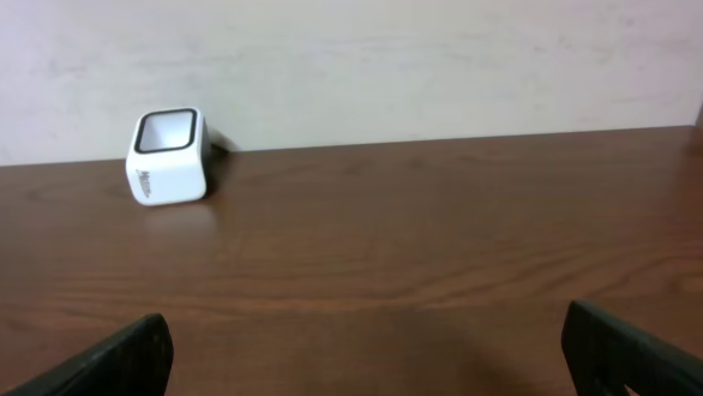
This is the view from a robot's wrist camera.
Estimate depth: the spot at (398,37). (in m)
0.531 m
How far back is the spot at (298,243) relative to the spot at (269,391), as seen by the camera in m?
0.140 m
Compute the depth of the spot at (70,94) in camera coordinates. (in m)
0.568 m
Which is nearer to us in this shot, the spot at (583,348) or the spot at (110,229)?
The spot at (583,348)
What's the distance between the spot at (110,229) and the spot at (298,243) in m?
0.224 m
